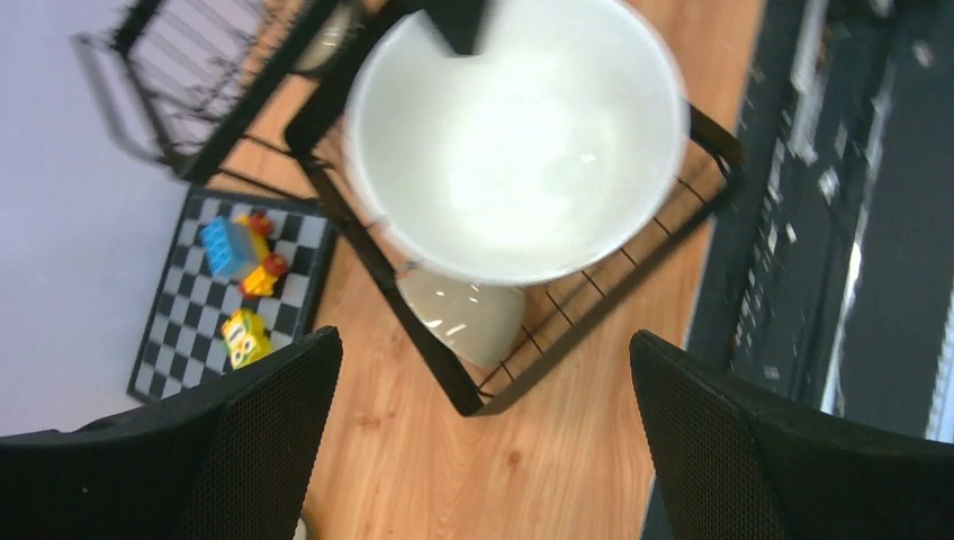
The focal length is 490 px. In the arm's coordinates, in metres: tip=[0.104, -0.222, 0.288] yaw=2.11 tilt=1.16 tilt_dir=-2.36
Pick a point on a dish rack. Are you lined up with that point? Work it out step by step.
Dish rack: at (570, 303)
Where the gripper would land if it went straight down: (655, 368)
Error right in the image: about -0.062 m
Error up in the image: about 0.054 m
Image right, in the arm's axes = (cos(yaw), sin(yaw)) = (cos(2.11), sin(2.11)) = (-0.513, 0.858)
Image up, in the arm's axes = (-sin(yaw), cos(yaw)) = (-0.858, -0.513)
Move = error right * image right + error up * image up = -0.062 * (-0.513, 0.858) + 0.054 * (-0.858, -0.513) = (-0.015, -0.081) m
Goal = tip + move = (0.104, -0.222) + (-0.015, -0.081) = (0.089, -0.303) m
Distance to move = sqrt((-0.015)^2 + (-0.081)^2) = 0.082 m
Lined up (within 0.02 m)? 0.082 >= 0.02, so no
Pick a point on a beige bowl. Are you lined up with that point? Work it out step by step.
Beige bowl: at (468, 312)
Where the gripper would land if it went straight down: (655, 368)
Error right in the image: about -0.113 m
Error up in the image: about 0.037 m
Image right, in the arm's axes = (cos(yaw), sin(yaw)) = (cos(2.11), sin(2.11)) = (-0.513, 0.858)
Image up, in the arm's axes = (-sin(yaw), cos(yaw)) = (-0.858, -0.513)
Move = error right * image right + error up * image up = -0.113 * (-0.513, 0.858) + 0.037 * (-0.858, -0.513) = (0.026, -0.116) m
Goal = tip + move = (0.104, -0.222) + (0.026, -0.116) = (0.130, -0.338) m
Distance to move = sqrt(0.026^2 + (-0.116)^2) = 0.119 m
Lined up (within 0.02 m)? 0.119 >= 0.02, so no
